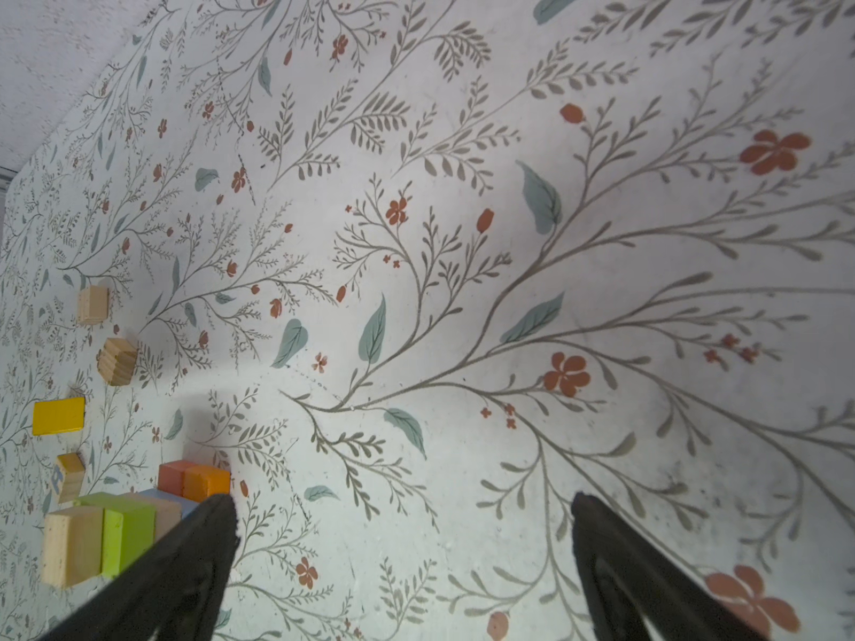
Turning the picture 90 degrees clockwise into portrait, which half would hold the green block located at [128, 524], the bottom or top? top
From the camera's view, which way should the gripper move to get away from the green block located at [128, 524]: left or right? right
